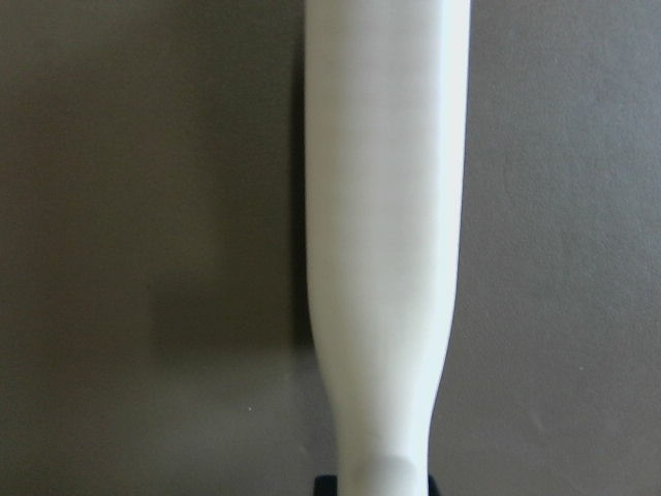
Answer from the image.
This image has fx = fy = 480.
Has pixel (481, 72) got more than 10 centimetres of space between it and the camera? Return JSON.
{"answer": true}

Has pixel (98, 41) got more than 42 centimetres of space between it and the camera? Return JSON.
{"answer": false}

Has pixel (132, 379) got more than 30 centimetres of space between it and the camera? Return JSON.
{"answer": false}

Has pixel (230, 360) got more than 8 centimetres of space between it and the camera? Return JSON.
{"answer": true}

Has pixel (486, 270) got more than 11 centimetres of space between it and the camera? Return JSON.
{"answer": true}

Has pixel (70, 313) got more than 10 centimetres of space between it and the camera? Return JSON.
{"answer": true}

